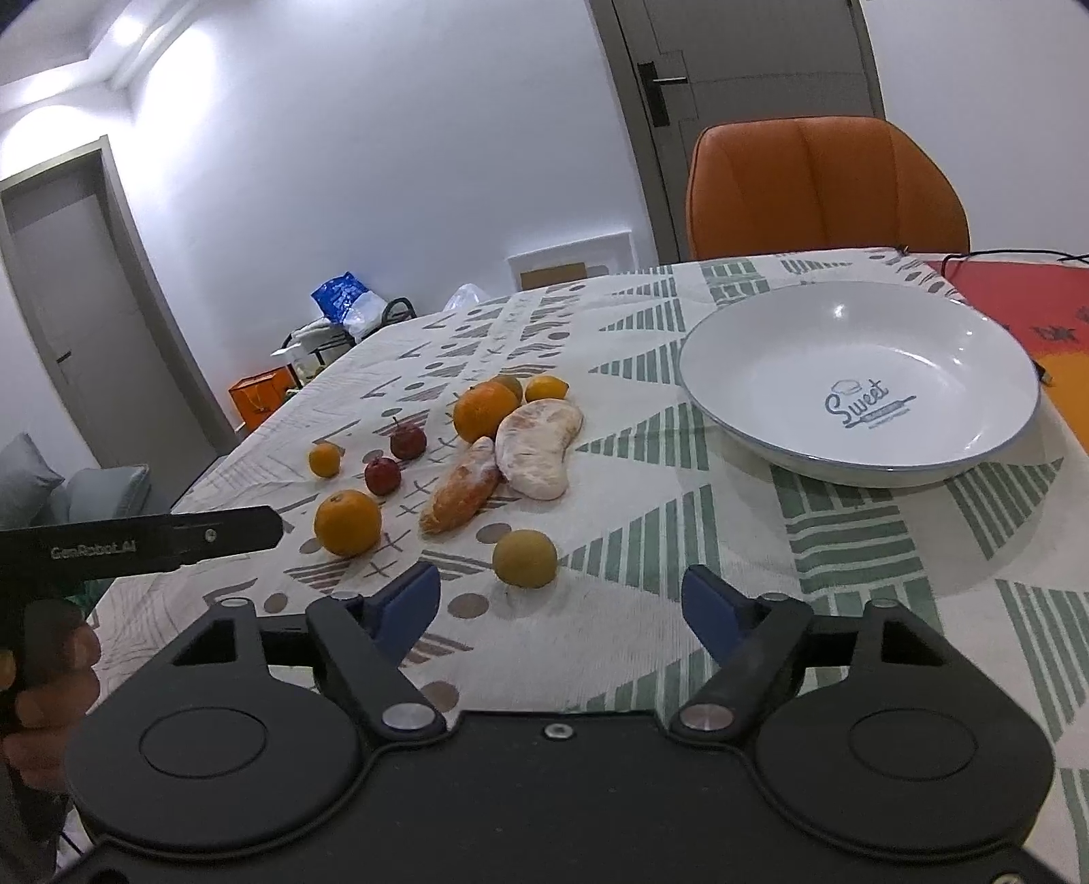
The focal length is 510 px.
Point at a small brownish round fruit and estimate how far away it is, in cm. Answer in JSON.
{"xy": [346, 520], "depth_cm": 26.1}
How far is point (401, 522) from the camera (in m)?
0.29
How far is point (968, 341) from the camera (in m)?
0.23
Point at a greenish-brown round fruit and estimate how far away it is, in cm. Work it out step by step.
Pixel: (523, 559)
Edge pixels: (493, 559), (557, 559)
Apparent size = 557 - 493 = 64 px
True size ≈ 2.8 cm
Depth = focal length × true size / apparent size = 510 × 2.8 / 64 = 22.3 cm
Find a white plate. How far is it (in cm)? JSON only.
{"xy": [879, 385], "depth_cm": 25.8}
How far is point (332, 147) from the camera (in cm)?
164.9
